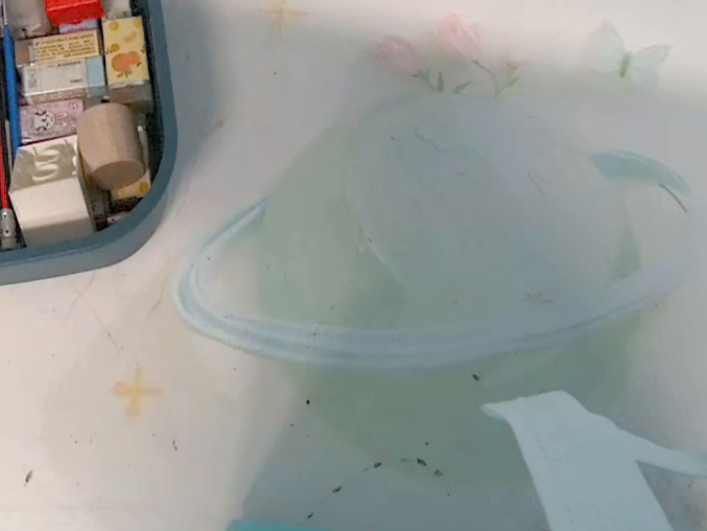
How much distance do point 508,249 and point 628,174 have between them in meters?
0.08

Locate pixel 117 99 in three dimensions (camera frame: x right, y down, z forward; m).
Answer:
(-0.123, -0.079, 0.344)

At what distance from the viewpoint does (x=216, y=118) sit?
14.70 inches

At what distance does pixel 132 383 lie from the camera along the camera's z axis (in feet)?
1.08

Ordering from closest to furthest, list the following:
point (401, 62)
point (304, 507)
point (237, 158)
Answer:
point (304, 507) < point (237, 158) < point (401, 62)

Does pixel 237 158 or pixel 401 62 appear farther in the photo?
pixel 401 62

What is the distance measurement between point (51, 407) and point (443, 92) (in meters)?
0.26

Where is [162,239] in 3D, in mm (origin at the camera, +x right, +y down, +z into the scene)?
(-101, -12, 351)

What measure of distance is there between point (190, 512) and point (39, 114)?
0.657 feet

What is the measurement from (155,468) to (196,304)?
0.08m

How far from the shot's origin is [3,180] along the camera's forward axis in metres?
0.31

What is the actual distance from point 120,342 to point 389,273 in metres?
0.14

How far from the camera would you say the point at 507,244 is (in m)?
0.38

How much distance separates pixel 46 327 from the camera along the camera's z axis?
328 mm

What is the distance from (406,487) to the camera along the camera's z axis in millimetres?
339

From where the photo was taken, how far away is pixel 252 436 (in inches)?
13.09

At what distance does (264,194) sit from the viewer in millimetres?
366

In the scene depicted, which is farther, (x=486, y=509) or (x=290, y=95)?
(x=290, y=95)

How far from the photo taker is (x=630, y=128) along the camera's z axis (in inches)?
16.19

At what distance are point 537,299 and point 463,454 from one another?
0.273 ft

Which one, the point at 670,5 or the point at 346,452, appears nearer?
the point at 346,452

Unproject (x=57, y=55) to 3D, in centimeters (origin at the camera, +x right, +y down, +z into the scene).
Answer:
(-15.5, -10.1, 34.3)

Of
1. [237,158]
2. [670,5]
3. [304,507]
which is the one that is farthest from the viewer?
[670,5]
